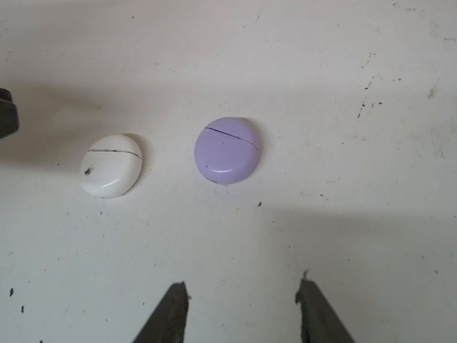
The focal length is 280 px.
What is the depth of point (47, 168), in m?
0.250
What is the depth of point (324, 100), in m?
0.229
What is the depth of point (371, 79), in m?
0.230
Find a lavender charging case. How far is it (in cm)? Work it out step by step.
Pixel: (228, 142)
Opposite edges: (226, 117), (226, 184)
Apparent size = 184 - 117 = 67 px
Physical size ~ 4.8 cm
Distance = focal length * physical size / apparent size = 280 * 4.8 / 67 = 20.1 cm
